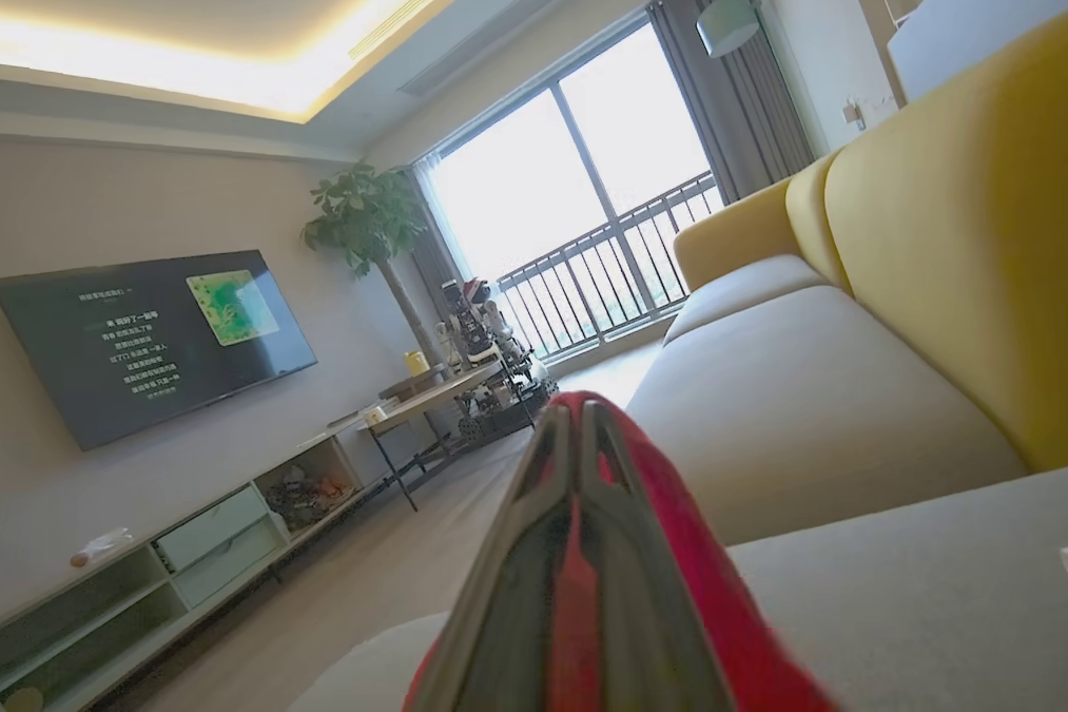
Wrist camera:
Measured along its longest side, the wall-mounted television at x=153, y=338 is about 1.23 m.
The distance from the potted tree at x=365, y=216 to the warm light strip at x=105, y=45 is 1.52 m.
The true width of the wall-mounted television at x=153, y=338 is 0.74 m.
The nearer to the camera, of the warm light strip at x=105, y=45 and the potted tree at x=365, y=216, is the warm light strip.
The wall-mounted television at x=153, y=338 lies at roughly 2.33 m from the camera.
